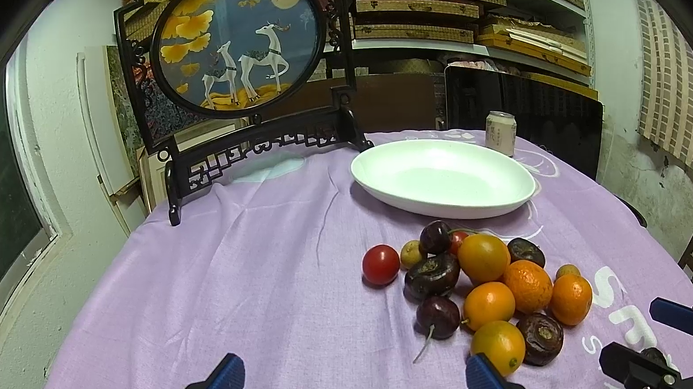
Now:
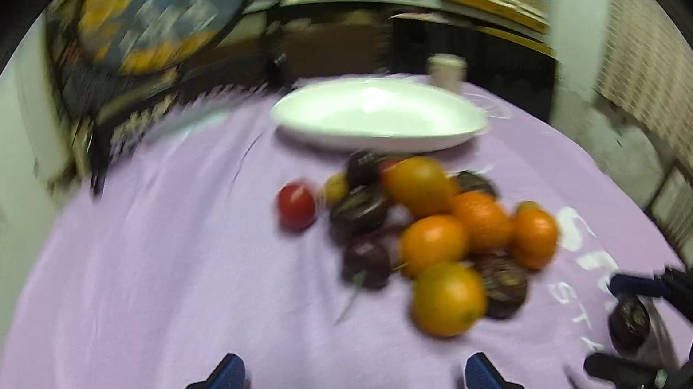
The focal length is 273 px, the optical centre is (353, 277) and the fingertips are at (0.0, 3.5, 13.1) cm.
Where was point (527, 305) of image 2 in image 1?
[561, 355]
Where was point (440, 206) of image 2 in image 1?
[497, 275]
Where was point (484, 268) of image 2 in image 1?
[528, 325]
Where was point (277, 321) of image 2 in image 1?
[364, 359]
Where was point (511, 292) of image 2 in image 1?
[548, 344]
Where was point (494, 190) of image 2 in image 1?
[541, 255]
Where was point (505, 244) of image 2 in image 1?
[546, 305]
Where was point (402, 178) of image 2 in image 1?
[468, 252]
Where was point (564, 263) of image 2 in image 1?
[596, 319]
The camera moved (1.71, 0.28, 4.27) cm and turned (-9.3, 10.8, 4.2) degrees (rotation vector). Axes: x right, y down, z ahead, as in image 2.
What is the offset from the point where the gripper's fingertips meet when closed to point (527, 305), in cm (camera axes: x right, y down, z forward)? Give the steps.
Match in image 1: (561, 355)
Lens distortion: too large to triangulate
Estimated depth ≈ 14.7 cm
Right of the camera ≈ 11.0 cm
Down from the camera ≈ 1.8 cm
Offset = (right, down, depth) − fingertips = (11.0, 1.8, 14.7) − (0.0, 3.5, 13.1) = (11.0, -1.7, 1.6) cm
If I closed now, would that point be between the fingertips? no
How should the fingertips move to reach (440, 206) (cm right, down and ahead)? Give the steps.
Match in image 1: (497, 275)
Lens distortion: too large to triangulate
Estimated depth ≈ 15.1 cm
Right of the camera ≈ 5.1 cm
Down from the camera ≈ -4.2 cm
Offset = (right, down, depth) − fingertips = (5.1, -4.2, 15.1) − (0.0, 3.5, 13.1) = (5.1, -7.7, 2.0) cm
If I closed now, would that point be between the fingertips? no
